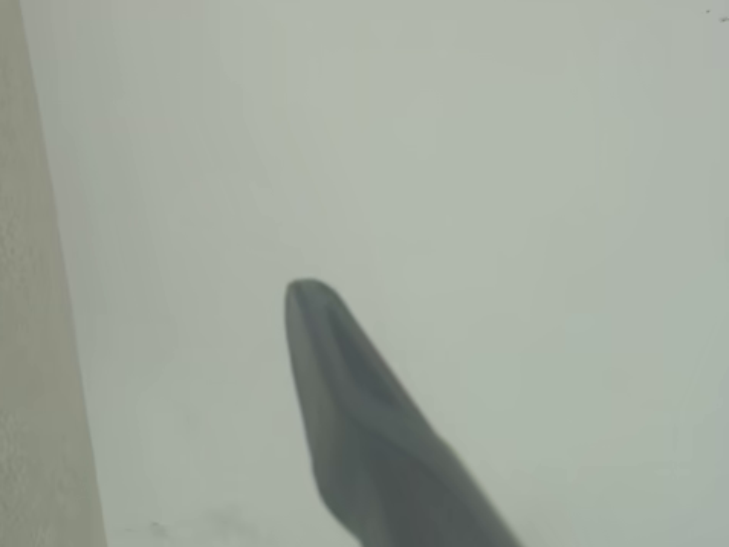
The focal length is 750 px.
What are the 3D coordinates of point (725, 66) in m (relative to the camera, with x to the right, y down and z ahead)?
(0.272, -0.161, 0.651)

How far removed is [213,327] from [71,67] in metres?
0.294

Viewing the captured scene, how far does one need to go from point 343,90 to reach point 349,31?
0.049 m

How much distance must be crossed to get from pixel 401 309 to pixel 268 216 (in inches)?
6.49

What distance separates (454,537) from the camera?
2.79 inches

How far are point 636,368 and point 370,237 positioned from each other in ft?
1.011

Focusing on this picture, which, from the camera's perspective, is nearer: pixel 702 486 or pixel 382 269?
pixel 382 269

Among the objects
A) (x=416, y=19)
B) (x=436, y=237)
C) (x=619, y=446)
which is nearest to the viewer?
(x=416, y=19)

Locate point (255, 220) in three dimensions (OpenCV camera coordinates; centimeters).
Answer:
(-9.8, -4.8, 68.1)

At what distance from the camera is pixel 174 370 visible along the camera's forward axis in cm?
77.3

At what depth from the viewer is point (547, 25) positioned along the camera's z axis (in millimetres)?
615

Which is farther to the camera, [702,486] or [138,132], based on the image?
[702,486]

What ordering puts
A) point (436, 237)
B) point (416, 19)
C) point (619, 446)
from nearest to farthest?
1. point (416, 19)
2. point (436, 237)
3. point (619, 446)

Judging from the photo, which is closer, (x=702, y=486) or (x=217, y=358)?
(x=217, y=358)

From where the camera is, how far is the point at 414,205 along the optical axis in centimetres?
69.0

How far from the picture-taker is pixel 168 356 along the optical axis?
762 millimetres

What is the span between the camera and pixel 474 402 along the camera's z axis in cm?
82.9

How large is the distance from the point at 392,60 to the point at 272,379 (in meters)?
0.351

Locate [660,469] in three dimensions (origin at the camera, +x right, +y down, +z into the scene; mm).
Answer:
(310, 211, 906)

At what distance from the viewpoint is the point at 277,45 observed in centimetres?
59.4

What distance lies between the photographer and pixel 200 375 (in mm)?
778

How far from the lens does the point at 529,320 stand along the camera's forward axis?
30.47 inches

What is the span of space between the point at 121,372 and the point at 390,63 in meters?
0.416
